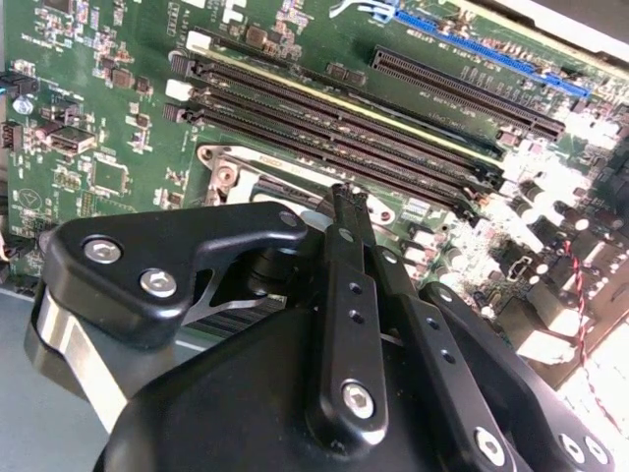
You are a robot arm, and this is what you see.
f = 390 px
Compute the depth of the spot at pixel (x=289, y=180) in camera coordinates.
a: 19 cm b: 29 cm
a

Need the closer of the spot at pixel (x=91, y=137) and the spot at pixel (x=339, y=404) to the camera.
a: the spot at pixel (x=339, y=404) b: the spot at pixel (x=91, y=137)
a

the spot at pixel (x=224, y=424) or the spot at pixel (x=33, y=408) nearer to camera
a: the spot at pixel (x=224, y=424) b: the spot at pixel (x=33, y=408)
a

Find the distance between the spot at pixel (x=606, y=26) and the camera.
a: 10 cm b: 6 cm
a

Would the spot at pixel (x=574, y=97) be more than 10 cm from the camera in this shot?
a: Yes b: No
a

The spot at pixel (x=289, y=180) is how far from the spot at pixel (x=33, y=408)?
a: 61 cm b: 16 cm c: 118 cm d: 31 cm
b

